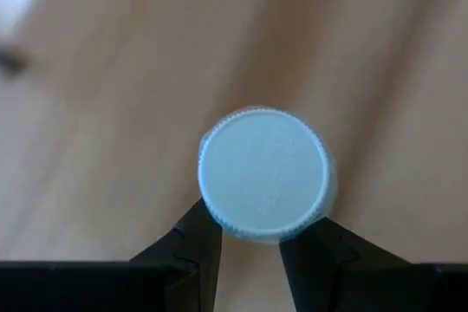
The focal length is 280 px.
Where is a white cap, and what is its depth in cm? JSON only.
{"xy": [267, 174], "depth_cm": 6.4}
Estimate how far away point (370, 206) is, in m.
0.138
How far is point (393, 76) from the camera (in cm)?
14.3
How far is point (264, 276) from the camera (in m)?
0.142
